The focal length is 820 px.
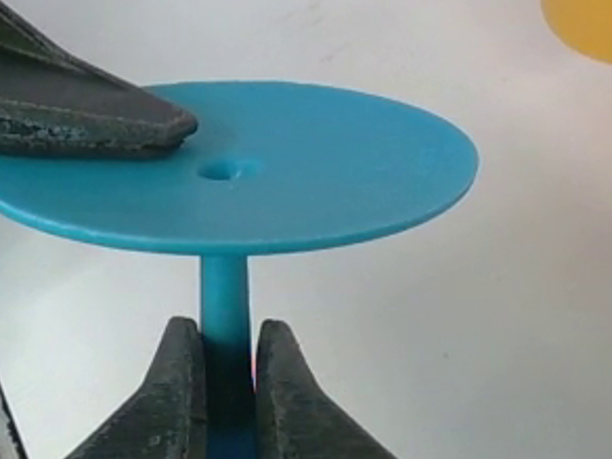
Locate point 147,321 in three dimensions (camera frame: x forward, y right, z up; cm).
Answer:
(43.9, -8.6, -5.0)

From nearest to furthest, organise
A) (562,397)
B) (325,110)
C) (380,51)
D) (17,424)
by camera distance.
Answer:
(325,110), (562,397), (17,424), (380,51)

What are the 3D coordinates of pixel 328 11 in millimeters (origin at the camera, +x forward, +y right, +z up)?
(532, 13, 140)

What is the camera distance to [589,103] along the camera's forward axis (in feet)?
1.51

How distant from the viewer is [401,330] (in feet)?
1.35

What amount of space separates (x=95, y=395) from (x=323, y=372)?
121 millimetres

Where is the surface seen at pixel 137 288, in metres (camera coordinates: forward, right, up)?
(0.451, -0.094, -0.033)

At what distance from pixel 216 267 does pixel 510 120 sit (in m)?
0.37

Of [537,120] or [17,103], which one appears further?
[537,120]

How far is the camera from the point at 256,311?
0.43 metres

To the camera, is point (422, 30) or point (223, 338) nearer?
point (223, 338)

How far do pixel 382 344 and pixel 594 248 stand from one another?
0.379 feet

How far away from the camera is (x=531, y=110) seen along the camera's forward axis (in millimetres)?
466

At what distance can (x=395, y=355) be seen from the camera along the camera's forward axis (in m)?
0.41

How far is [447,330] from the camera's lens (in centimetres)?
40.8

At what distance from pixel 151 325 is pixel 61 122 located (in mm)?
329

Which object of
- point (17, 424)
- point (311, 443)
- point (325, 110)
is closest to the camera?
point (311, 443)

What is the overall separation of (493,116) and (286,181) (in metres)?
0.37

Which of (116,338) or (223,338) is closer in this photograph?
(223,338)

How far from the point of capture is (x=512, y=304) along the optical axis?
409 millimetres

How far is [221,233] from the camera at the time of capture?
104 millimetres

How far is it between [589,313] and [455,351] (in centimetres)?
6.6

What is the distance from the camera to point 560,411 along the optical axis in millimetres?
379
